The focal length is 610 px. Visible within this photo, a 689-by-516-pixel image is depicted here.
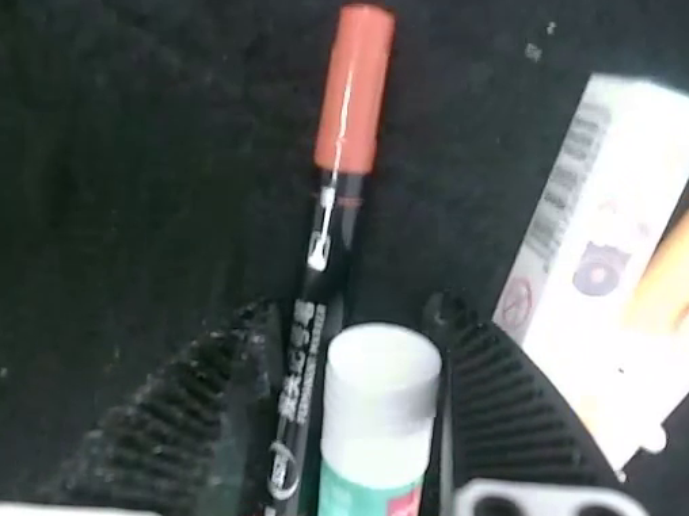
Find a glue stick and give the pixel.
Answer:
[377,379]

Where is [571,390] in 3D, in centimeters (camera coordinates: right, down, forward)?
(4.1, 2.4, 11.5)

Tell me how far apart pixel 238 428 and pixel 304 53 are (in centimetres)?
6.5

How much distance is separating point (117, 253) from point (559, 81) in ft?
0.285

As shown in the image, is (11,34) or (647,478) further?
(647,478)

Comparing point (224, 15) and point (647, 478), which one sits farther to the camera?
point (647, 478)

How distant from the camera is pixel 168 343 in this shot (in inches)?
4.82

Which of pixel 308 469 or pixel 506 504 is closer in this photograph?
pixel 506 504

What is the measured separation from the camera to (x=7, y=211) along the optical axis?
11.1cm

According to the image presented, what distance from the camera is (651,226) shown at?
10.4cm

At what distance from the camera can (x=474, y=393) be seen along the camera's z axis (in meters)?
0.100

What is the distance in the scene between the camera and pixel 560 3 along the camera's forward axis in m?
0.105

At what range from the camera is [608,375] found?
0.117m

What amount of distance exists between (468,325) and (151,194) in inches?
2.47

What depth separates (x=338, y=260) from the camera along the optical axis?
112 mm

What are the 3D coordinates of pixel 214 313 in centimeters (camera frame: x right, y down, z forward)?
(-2.5, 1.1, 12.1)

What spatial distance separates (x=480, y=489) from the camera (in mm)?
81

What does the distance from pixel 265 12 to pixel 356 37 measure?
0.64 inches
